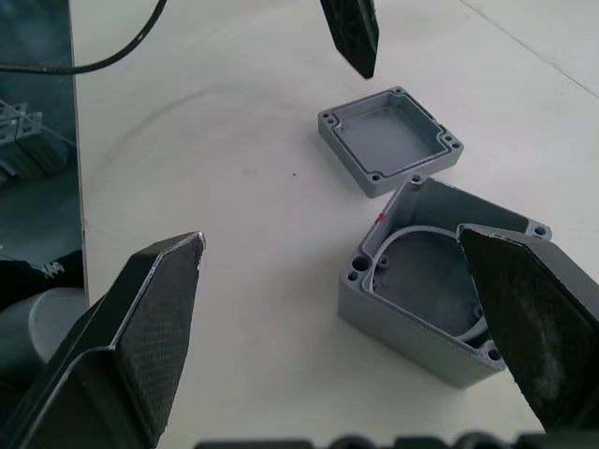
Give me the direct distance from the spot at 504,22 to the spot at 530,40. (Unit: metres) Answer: 0.041 m.
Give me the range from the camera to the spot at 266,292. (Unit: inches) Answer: 8.2 in.
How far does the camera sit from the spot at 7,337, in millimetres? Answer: 314 mm.
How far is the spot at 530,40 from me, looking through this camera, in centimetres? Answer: 35.1 cm.
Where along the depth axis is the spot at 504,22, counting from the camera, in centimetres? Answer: 37.5 cm.
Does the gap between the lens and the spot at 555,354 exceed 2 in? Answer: Yes.
